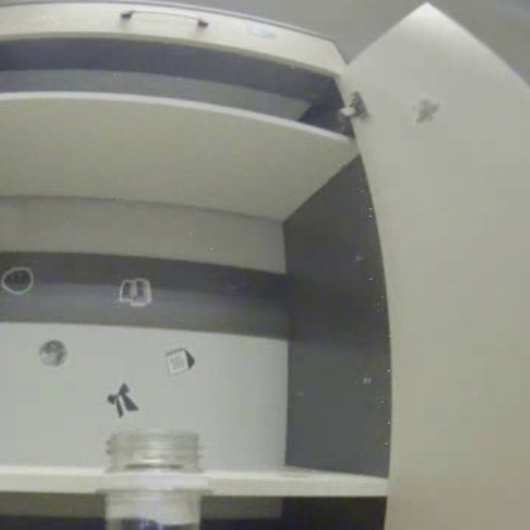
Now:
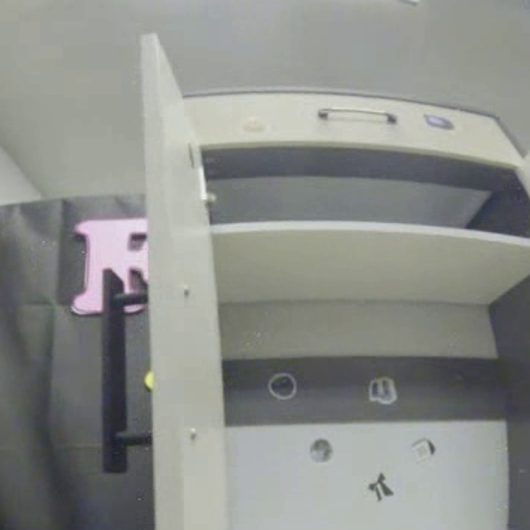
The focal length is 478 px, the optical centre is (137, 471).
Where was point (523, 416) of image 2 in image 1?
[308, 337]
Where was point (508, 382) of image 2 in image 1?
[295, 301]
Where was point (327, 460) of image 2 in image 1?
[59, 364]
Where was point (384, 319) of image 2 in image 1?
[152, 221]
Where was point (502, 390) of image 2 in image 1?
[287, 307]
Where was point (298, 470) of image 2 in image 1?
[22, 374]
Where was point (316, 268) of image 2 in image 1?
[69, 149]
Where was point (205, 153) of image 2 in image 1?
out of view
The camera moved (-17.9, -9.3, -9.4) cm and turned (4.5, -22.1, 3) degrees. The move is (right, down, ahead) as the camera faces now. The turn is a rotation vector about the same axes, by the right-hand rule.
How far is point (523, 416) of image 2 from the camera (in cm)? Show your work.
In image 1: (308, 337)
Lens distortion: too large to triangulate
Estimated depth ≈ 59.7 cm
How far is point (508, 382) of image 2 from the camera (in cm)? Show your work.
In image 1: (295, 301)
Lens distortion: too large to triangulate
Estimated depth ≈ 63.4 cm
